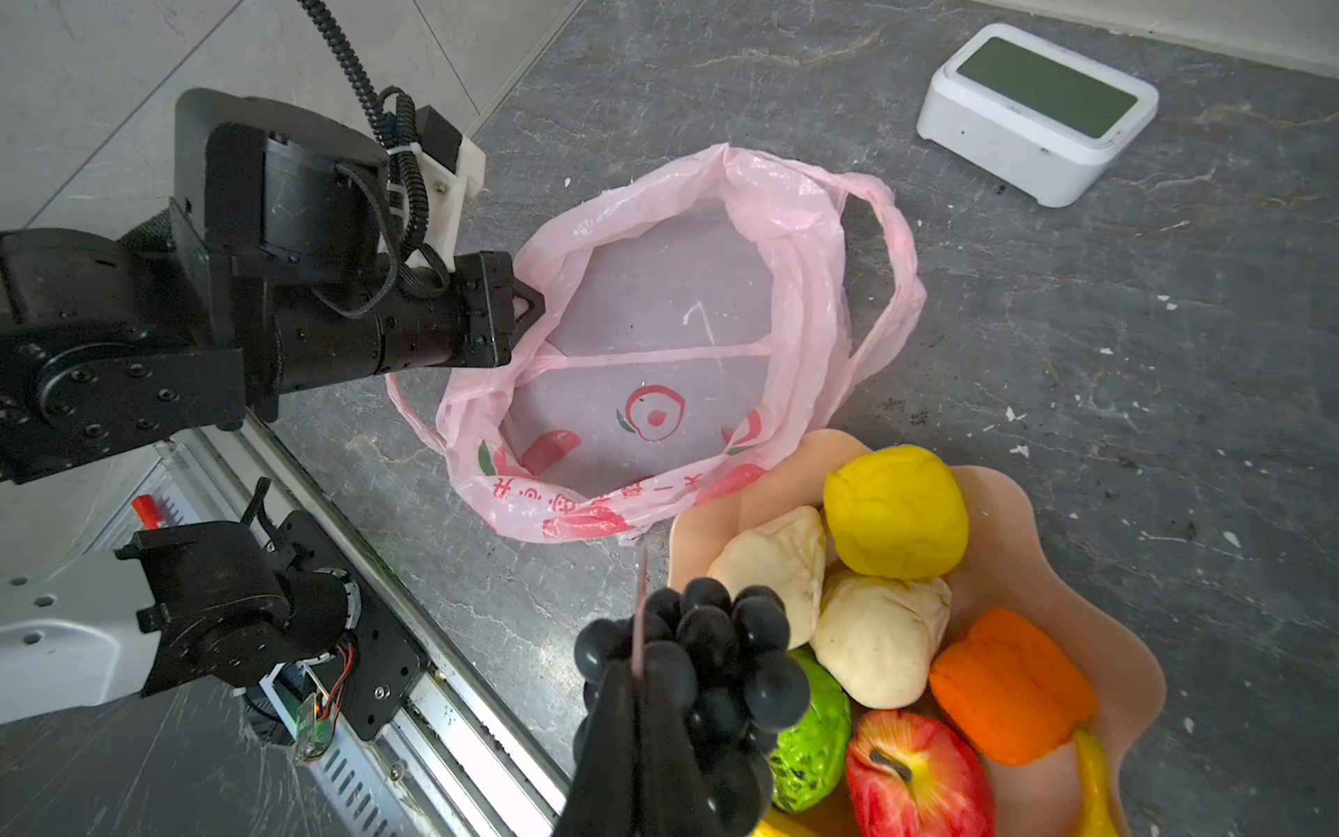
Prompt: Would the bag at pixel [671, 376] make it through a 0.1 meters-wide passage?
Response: no

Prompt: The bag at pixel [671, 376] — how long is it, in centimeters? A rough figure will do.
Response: 33

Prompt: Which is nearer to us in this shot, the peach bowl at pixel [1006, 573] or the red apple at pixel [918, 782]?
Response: red apple

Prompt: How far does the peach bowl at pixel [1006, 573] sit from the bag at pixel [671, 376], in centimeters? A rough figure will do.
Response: 25

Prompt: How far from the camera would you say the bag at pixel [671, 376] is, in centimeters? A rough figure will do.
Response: 40

